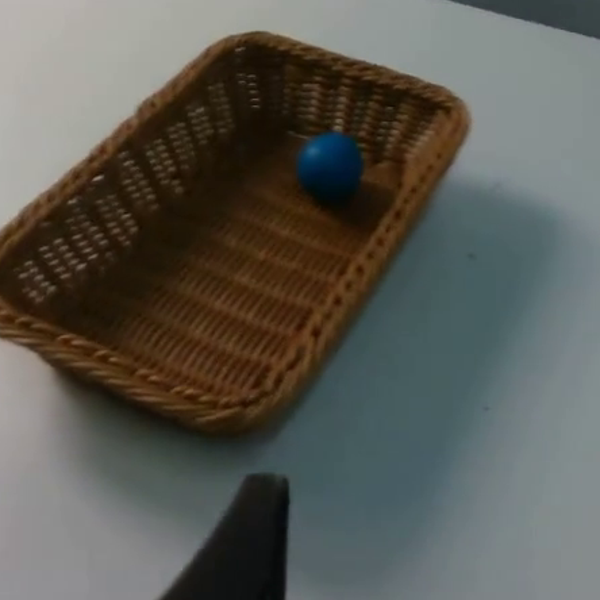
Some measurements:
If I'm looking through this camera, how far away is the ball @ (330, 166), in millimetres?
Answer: It's 541 mm away.
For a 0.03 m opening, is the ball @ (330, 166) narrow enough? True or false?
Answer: false
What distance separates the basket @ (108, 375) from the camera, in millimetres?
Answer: Roughly 400 mm from the viewpoint.
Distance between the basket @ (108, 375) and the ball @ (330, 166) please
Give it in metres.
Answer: It's about 0.219 m.
